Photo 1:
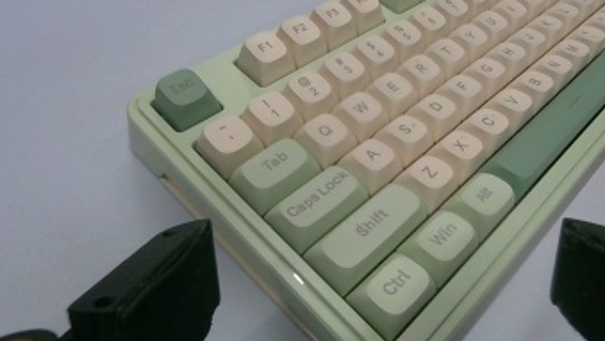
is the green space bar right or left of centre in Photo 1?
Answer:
Right.
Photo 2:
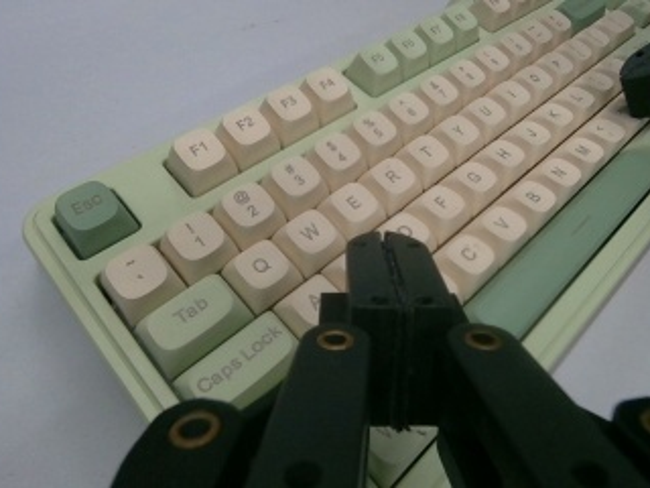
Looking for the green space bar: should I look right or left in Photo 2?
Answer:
Right.
